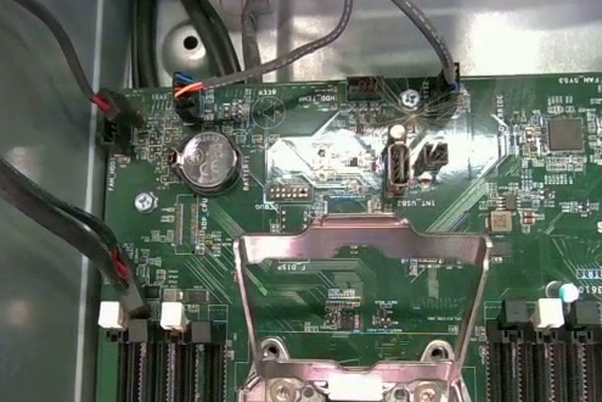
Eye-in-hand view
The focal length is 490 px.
The chip at (566,130): how wide?

0.011 m

How far does the chip at (566,130) lie from the point of view of this shot?

0.163 m

